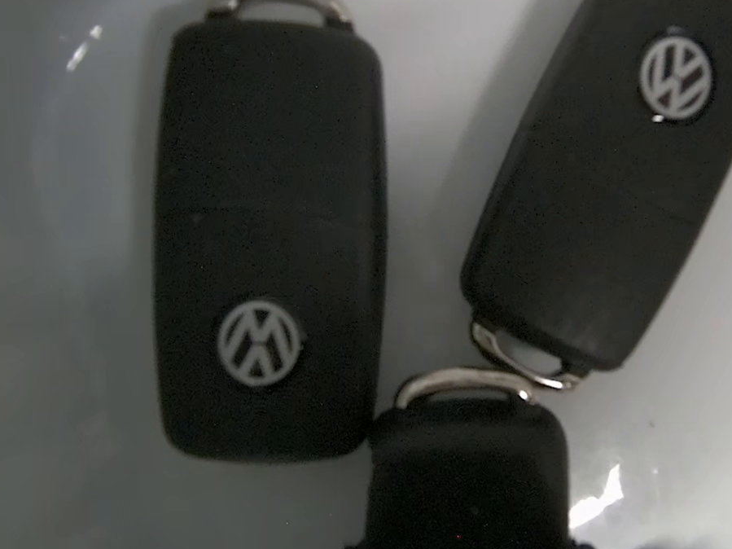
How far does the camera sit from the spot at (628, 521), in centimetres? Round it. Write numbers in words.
ten centimetres
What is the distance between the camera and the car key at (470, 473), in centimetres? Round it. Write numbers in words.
eight centimetres
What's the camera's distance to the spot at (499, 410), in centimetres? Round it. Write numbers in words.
eight centimetres
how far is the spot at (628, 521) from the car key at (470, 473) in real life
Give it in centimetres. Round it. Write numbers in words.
four centimetres
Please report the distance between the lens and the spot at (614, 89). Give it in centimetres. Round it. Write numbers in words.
eight centimetres
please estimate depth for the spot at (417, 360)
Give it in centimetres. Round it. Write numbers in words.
ten centimetres
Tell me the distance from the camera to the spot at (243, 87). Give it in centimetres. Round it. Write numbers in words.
nine centimetres
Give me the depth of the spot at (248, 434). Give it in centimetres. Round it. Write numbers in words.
nine centimetres
